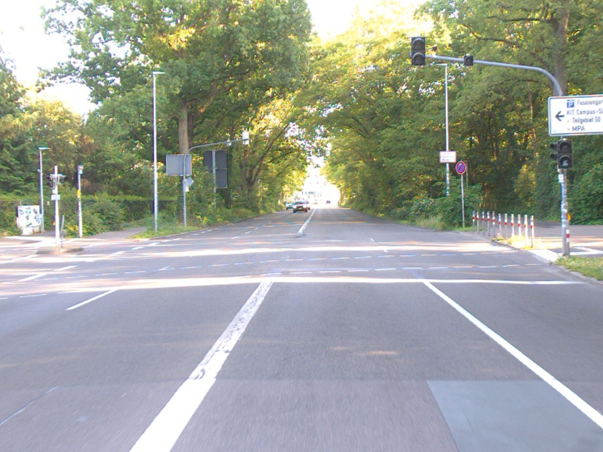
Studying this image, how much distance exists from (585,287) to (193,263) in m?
11.3

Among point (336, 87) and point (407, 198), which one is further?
point (336, 87)

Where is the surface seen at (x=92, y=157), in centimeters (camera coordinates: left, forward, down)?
(1995, 7960, -621)

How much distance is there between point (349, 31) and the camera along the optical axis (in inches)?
2734

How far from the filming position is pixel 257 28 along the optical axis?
51.3 meters

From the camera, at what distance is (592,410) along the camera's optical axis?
604 centimetres

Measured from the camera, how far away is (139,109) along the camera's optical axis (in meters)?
48.3

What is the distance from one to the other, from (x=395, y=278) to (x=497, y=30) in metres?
42.8

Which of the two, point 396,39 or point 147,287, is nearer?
point 147,287

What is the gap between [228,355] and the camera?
8.29m

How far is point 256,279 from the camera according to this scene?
54.6ft

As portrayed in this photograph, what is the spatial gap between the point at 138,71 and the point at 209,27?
826 centimetres

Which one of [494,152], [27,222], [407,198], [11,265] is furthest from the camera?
[494,152]

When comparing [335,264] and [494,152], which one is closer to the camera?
[335,264]

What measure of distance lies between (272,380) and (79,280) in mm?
13112

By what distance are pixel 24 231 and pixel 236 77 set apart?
1775 cm

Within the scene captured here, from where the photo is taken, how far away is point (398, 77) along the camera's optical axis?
2499 inches

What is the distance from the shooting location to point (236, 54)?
172 ft

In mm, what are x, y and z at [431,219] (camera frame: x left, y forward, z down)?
(-7465, 47011, -354)

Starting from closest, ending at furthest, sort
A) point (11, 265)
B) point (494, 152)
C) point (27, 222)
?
point (11, 265), point (27, 222), point (494, 152)

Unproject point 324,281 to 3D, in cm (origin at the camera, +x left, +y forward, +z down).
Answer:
(-45, 1594, 102)

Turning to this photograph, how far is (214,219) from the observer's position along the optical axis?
59.3 m

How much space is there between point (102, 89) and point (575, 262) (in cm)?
4499
